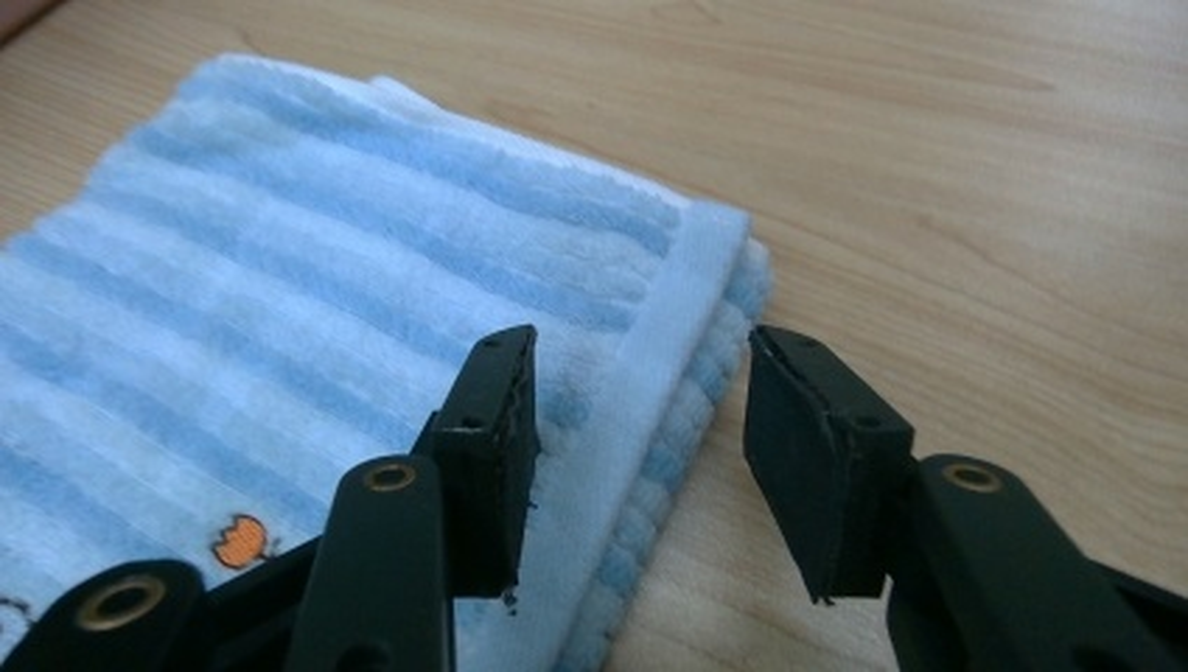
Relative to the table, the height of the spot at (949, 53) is 0 mm.
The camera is 116 mm above the table.
